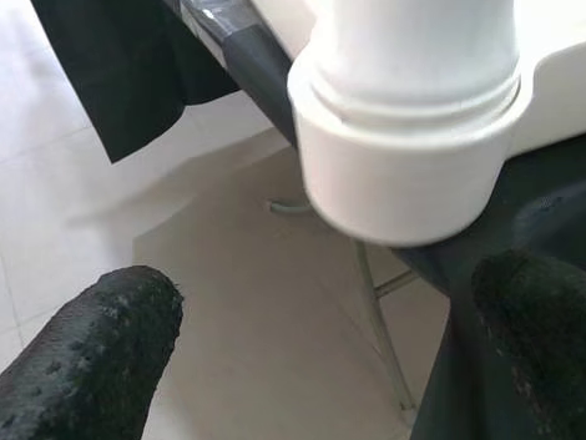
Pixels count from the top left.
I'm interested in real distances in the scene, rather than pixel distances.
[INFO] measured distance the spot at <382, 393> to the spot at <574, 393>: 833 millimetres
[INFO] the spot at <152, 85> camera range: 895 millimetres
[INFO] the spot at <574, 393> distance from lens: 71 millimetres
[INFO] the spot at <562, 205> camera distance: 174 millimetres
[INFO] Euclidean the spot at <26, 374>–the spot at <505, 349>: 77 millimetres
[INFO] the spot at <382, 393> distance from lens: 851 millimetres
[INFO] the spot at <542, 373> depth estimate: 78 millimetres
